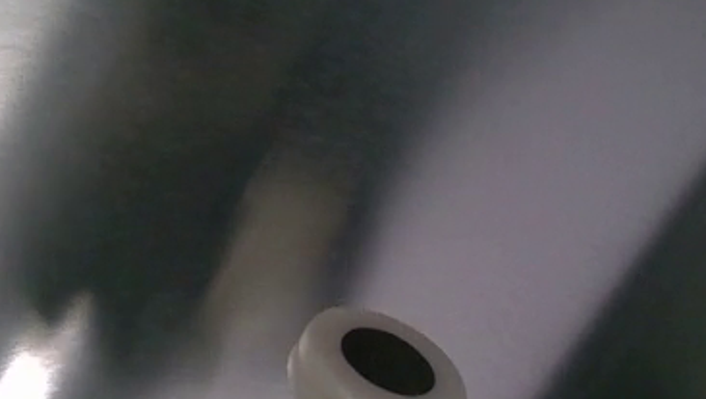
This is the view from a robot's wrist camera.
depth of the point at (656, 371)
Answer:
The point at (656, 371) sits about 131 millimeters away.
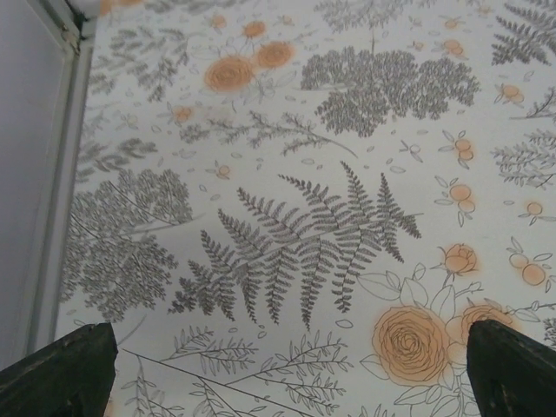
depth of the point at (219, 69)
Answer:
The point at (219, 69) sits about 308 millimeters away.
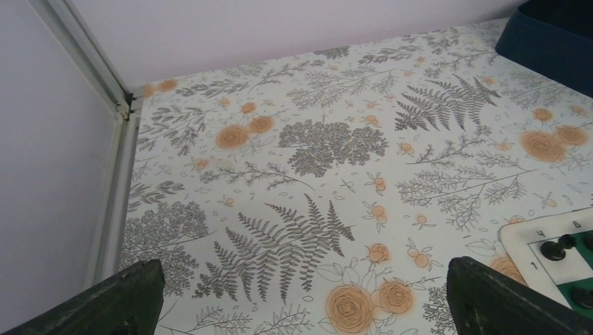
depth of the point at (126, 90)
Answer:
The point at (126, 90) sits about 477 millimeters away.
